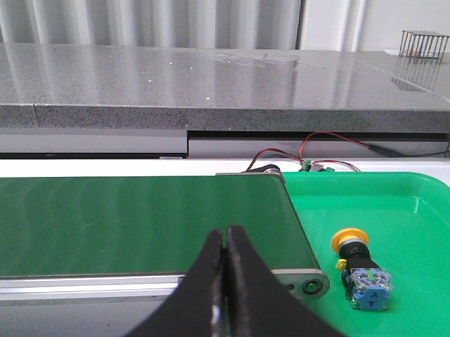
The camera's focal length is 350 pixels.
- the button at column 360, row 270 side-to-side offset from the jaws: right 122 mm
- the button at column 360, row 270 vertical displacement from fingertip boresight, wrist camera: down 136 mm
- sideways alignment to the green tray at column 415, row 210: right 250 mm
- remaining stroke from the fingertips to the button at column 360, row 270: 167 mm
- remaining gripper advance to the green tray at column 415, row 210: 313 mm
